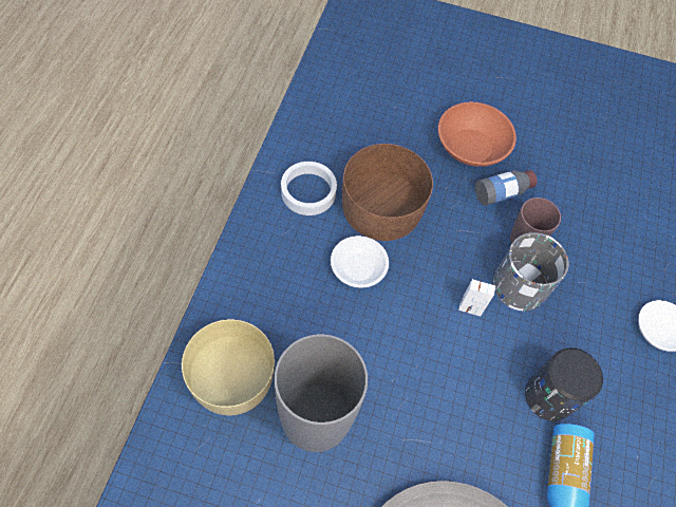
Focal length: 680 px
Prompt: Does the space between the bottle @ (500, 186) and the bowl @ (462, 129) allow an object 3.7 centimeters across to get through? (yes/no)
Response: no

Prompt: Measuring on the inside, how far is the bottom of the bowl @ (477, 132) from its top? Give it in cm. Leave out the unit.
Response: 3.7

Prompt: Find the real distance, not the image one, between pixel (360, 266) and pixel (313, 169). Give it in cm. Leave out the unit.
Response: 19.6

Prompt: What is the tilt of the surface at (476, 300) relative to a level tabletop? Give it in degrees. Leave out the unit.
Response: 90

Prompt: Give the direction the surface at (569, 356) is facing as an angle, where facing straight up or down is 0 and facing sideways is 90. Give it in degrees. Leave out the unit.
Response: 0

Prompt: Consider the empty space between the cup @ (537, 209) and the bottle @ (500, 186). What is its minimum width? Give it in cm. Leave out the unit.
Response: 4.5

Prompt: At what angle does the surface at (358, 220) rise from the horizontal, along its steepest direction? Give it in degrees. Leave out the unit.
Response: 87

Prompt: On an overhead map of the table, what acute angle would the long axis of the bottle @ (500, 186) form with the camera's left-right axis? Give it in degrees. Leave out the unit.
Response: 20

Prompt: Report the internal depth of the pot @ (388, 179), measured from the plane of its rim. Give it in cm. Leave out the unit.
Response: 7.3

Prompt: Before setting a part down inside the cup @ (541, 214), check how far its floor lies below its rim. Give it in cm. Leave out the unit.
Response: 7.3

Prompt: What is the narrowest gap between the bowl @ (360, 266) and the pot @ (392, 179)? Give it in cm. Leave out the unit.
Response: 1.2

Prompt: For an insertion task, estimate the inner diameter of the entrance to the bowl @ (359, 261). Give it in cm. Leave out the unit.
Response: 8.1

